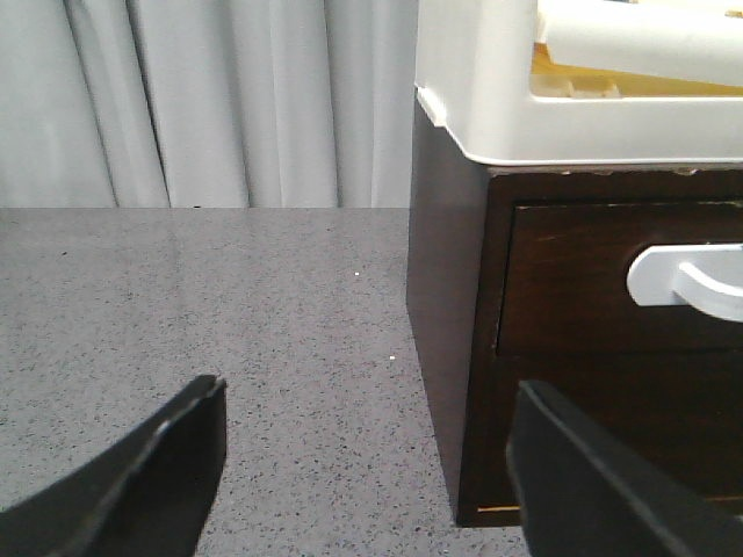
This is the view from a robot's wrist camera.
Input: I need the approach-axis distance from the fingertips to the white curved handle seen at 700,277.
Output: 130 millimetres.
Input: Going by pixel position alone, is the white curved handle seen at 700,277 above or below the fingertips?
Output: Above.
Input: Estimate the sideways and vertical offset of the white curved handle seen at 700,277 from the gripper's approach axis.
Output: 143 millimetres to the right and 24 millimetres down.
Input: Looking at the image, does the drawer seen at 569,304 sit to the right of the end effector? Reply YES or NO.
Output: YES.
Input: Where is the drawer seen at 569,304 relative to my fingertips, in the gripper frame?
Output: 95 millimetres to the right, 44 millimetres down and 146 millimetres forward.
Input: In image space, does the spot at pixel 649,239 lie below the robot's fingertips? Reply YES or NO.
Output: NO.
